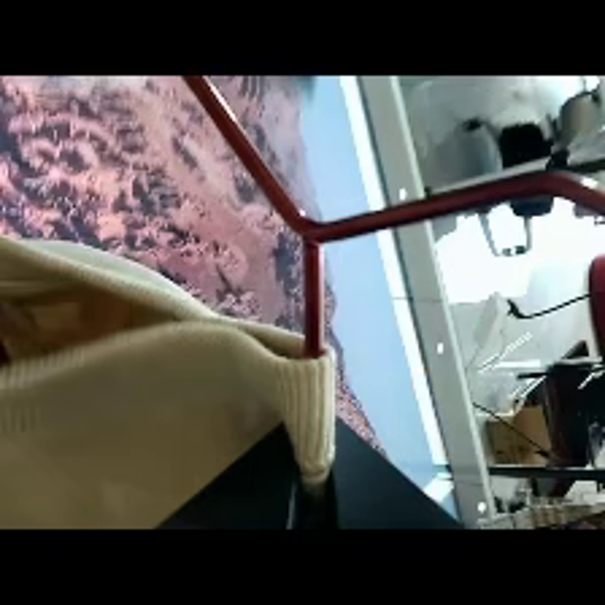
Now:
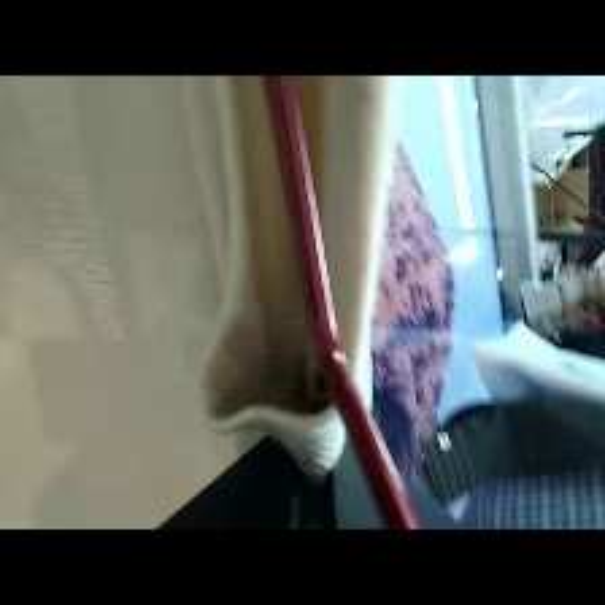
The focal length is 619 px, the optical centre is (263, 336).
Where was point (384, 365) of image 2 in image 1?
out of view
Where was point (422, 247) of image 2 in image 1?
hidden
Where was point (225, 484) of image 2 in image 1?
on the gripper
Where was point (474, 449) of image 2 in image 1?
out of view
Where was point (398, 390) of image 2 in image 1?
out of view
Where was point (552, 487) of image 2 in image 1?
out of view
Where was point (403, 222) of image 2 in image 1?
hidden
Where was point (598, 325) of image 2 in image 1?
out of view
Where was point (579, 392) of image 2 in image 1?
out of view
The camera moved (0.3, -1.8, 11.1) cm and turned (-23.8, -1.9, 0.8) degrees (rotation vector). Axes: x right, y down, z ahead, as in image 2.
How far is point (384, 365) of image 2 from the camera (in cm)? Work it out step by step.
Match in image 1: out of view, so can't triangulate
Depth by eye: about 59.6 cm
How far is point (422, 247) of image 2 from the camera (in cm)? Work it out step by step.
Match in image 1: hidden, so can't triangulate
Depth by eye: about 61.8 cm
